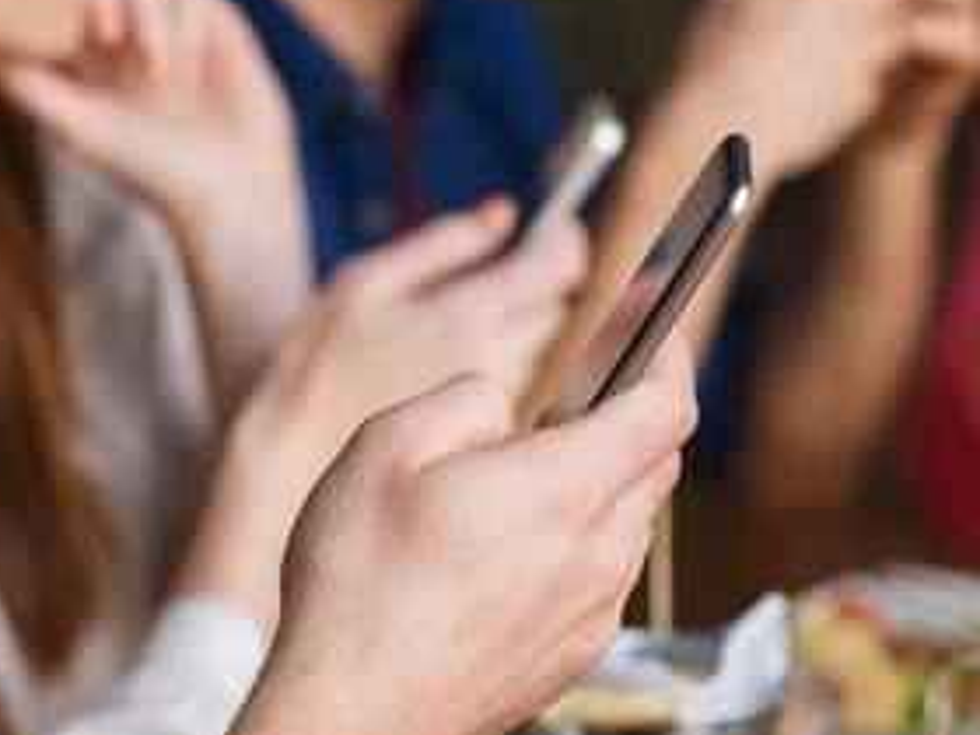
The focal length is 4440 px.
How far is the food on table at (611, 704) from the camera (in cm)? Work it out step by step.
Edge pixels: (549, 708), (680, 712)
Actual span ~ 4.2 cm
Span in pixels = sqrt((680 - 549)**2 + (712 - 708)**2) = 131 px
Distance = focal length * actual span / span in pixels = 4440 * 4.2 / 131 = 142.4 cm
